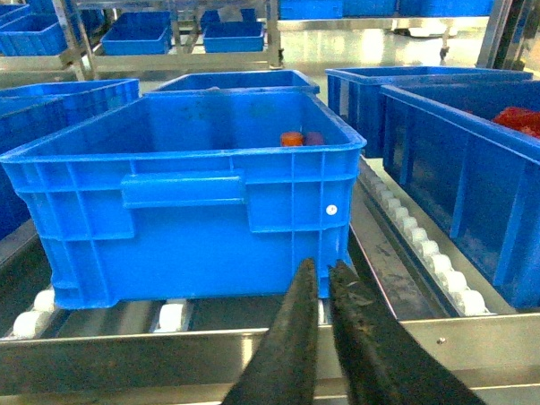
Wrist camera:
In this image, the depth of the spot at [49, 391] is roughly 314 mm.
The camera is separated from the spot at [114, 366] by 314 mm.
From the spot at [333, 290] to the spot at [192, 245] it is 266 mm.
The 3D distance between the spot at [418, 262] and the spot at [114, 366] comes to 378 mm.
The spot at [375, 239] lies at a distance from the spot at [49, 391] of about 372 mm.
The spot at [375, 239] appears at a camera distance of 446 mm.
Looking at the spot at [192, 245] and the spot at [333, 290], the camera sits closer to the spot at [333, 290].
